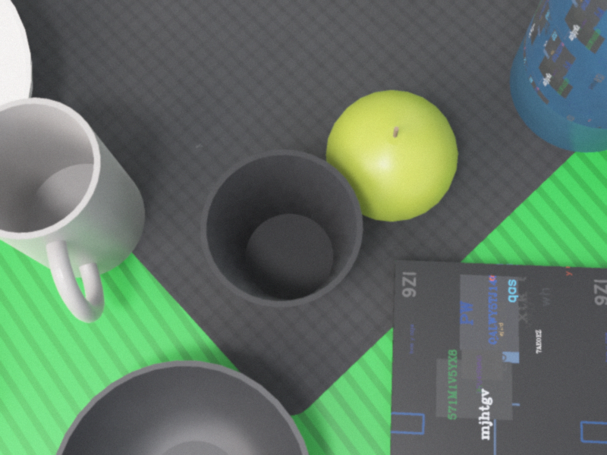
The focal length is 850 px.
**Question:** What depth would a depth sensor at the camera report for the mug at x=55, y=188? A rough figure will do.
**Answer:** roughly 51 cm

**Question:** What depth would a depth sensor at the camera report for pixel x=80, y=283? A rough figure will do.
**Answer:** roughly 50 cm

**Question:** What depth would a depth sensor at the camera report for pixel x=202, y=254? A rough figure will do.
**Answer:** roughly 50 cm

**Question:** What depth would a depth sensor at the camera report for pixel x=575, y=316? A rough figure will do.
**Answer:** roughly 47 cm

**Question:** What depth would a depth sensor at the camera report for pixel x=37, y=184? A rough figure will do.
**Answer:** roughly 51 cm

